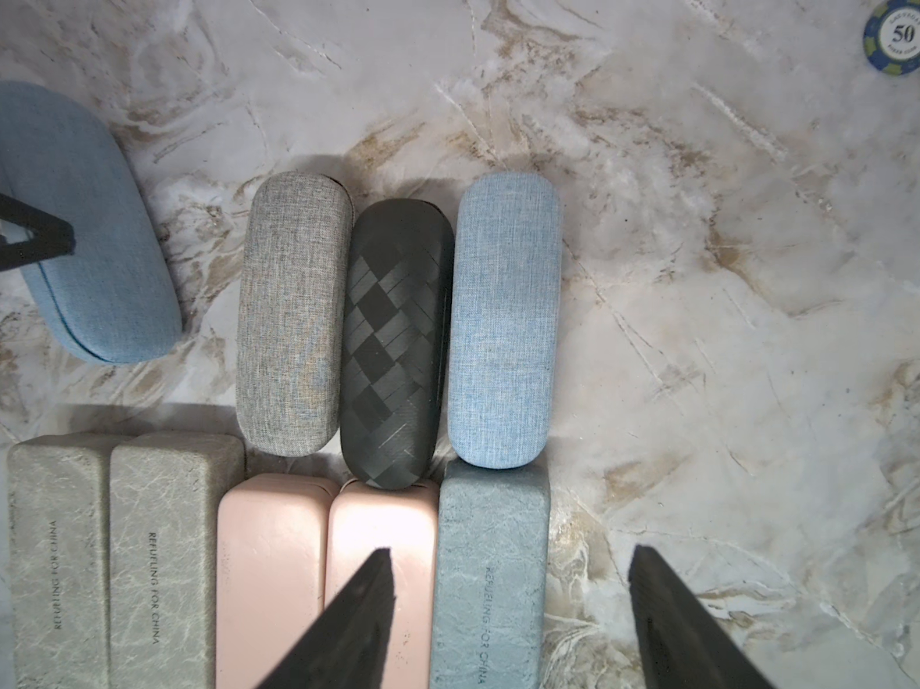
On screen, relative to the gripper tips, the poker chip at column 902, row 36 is higher.
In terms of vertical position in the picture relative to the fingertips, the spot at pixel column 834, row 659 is further down.
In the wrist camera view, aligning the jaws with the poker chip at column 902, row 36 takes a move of 0.223m to the right and 0.137m up.
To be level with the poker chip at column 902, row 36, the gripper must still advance 0.218m.
